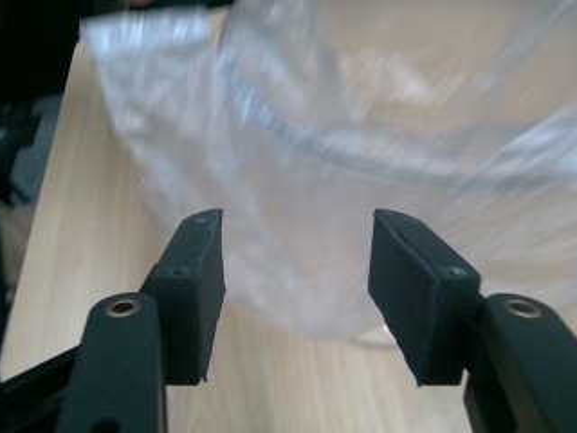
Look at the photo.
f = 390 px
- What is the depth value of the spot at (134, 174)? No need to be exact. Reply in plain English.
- The estimated depth of the spot at (134, 174) from the camera is 0.34 m.
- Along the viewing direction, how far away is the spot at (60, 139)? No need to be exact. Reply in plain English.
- In camera coordinates, the spot at (60, 139) has a depth of 0.37 m.
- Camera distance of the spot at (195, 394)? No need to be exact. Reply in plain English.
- By my estimate, the spot at (195, 394) is 0.23 m from the camera.
